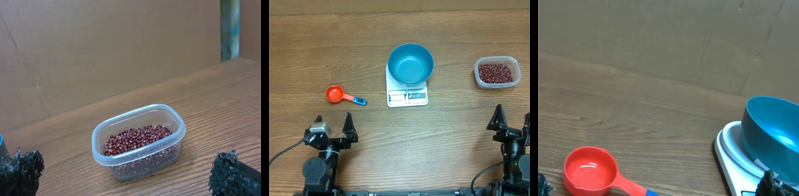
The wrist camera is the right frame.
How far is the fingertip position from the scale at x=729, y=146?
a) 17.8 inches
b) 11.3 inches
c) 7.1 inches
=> b) 11.3 inches
